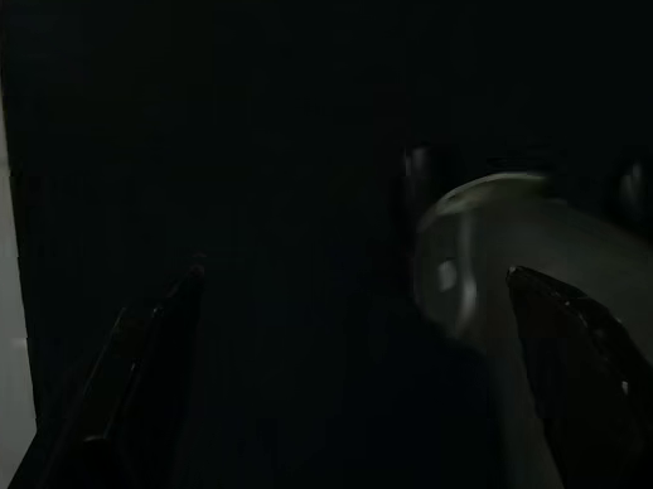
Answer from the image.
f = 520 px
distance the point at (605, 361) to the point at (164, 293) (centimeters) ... 7.2
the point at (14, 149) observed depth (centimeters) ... 61.4
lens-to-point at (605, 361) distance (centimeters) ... 7.6
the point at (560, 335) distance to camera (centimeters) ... 8.9
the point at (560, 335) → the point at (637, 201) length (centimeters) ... 58.2
